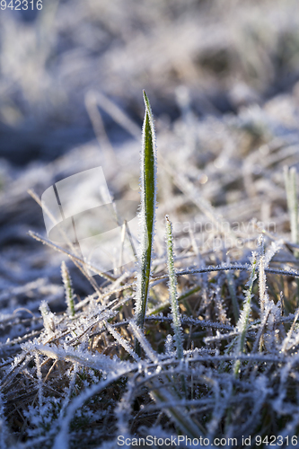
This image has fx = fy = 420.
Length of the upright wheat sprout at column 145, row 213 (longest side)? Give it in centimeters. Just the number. 10.0
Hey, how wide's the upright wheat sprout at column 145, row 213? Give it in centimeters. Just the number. 0.6
